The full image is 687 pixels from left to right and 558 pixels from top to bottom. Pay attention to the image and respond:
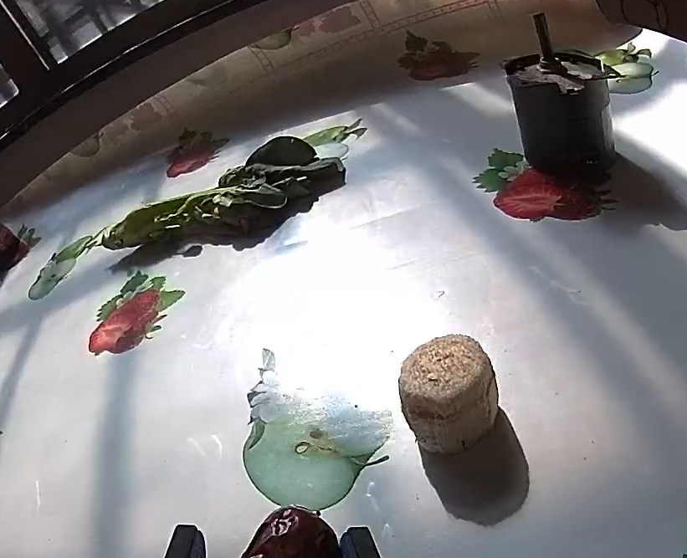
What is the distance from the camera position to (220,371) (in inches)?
9.48

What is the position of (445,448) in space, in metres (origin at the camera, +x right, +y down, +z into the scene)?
(0.035, 0.055, 0.163)

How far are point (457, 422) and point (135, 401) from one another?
0.559 ft

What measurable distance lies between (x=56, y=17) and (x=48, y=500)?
1362mm

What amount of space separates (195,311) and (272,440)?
119 mm

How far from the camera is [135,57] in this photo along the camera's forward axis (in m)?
1.066

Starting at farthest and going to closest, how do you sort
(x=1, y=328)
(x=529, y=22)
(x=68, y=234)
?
(x=68, y=234), (x=529, y=22), (x=1, y=328)

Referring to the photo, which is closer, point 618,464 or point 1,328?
point 618,464

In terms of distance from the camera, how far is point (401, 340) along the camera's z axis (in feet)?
0.715

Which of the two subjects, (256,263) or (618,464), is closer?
(618,464)

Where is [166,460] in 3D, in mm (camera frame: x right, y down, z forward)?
(-77, 78, 206)

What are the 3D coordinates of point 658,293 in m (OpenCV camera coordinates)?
(0.135, -0.002, 0.191)

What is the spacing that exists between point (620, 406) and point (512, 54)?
40.4 cm

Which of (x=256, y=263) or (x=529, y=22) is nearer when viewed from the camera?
(x=256, y=263)

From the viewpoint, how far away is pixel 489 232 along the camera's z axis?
25.7 cm

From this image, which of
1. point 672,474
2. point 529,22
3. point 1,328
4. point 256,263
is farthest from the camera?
point 529,22

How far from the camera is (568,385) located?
17.3cm

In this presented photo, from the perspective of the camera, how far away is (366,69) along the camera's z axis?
0.501m

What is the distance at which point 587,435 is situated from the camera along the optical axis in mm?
155

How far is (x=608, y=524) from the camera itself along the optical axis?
12.9 cm

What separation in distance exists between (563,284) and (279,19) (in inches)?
41.16

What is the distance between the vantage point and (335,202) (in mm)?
331

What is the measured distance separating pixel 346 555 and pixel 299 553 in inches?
0.42
